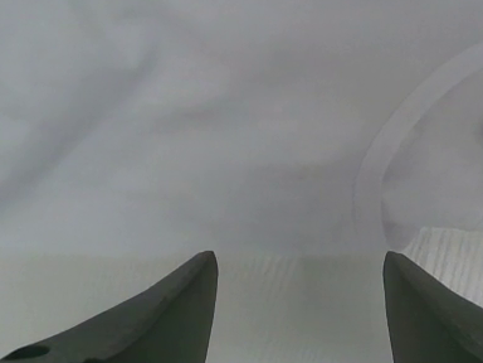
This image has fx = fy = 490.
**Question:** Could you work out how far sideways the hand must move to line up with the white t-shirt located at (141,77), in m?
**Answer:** Left: 0.096 metres

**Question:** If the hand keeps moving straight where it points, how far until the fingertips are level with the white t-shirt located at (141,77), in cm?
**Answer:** 16.8 centimetres

